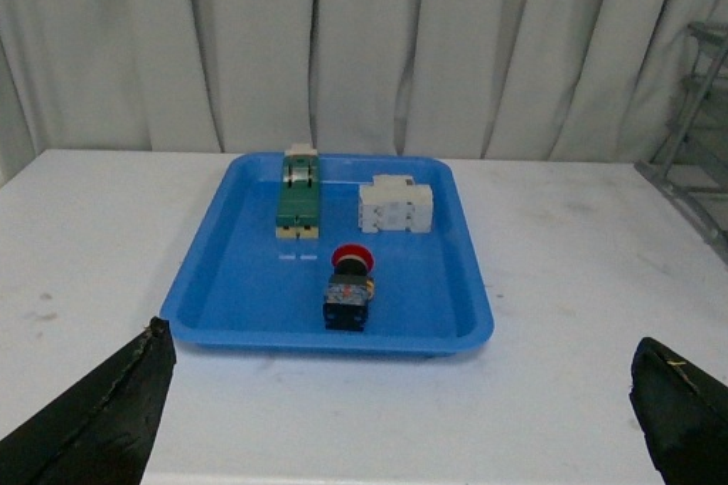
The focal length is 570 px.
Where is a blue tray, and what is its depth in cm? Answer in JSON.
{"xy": [246, 290], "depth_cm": 52.8}
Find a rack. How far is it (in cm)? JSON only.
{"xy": [727, 169], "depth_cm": 60.1}
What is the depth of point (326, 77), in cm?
69.0
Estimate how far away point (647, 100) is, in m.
0.703
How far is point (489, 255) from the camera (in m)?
0.583
